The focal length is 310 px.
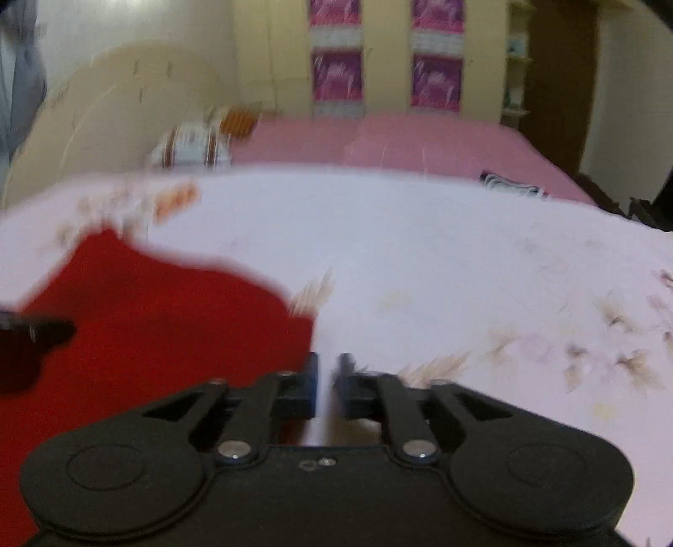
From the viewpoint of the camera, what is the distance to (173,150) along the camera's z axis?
103.6 centimetres

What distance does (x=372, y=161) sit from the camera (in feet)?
3.239

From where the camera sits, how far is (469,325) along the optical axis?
0.169 meters

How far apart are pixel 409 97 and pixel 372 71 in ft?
1.084

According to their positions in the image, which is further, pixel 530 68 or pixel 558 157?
pixel 558 157

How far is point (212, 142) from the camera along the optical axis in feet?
3.669

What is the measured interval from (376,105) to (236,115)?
106.7cm

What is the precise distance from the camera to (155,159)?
1.020m

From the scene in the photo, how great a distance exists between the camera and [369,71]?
6.061 feet

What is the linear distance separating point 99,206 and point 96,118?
0.985 metres

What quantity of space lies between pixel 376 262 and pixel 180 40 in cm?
192.5

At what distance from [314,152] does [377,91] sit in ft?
3.988

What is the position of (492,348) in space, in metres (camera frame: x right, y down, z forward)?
(0.087, 0.032, 0.155)

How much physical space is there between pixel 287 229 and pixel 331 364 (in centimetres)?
14.9

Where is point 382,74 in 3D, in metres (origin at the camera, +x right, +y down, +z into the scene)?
(0.354, -1.541, 1.849)

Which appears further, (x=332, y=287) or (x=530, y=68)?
(x=530, y=68)

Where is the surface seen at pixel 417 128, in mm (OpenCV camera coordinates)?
(404, -781, 1336)

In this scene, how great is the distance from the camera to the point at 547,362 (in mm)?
141

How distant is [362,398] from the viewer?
9.2cm

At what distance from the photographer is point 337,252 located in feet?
0.757

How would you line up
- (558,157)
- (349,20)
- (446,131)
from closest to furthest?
(446,131)
(349,20)
(558,157)

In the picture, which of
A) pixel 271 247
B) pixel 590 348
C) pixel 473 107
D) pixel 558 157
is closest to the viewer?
pixel 590 348
